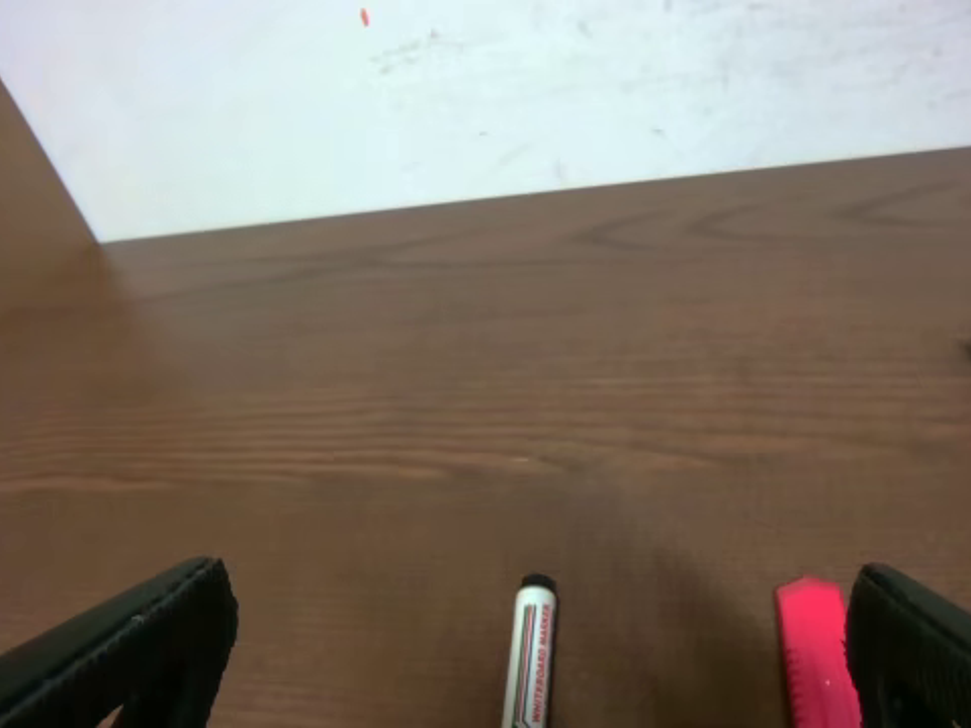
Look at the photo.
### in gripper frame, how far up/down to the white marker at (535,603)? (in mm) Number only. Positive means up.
-124

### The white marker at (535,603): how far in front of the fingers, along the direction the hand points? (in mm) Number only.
118

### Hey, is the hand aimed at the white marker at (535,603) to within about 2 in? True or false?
False

